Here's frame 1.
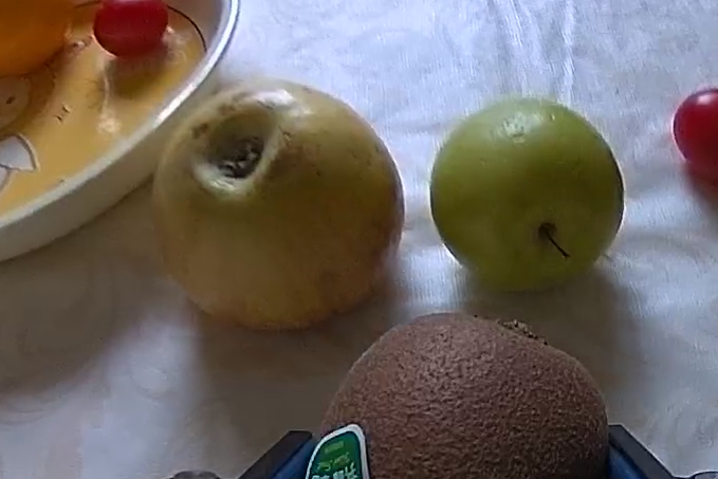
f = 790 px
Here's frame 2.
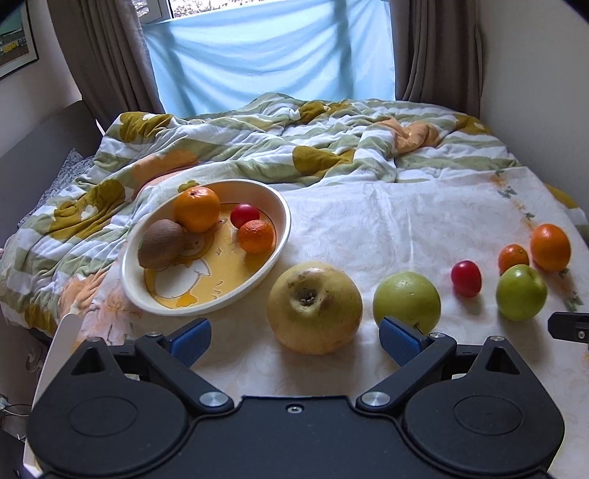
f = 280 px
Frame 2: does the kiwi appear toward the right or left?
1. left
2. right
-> 1
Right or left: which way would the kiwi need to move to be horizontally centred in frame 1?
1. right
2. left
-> 2
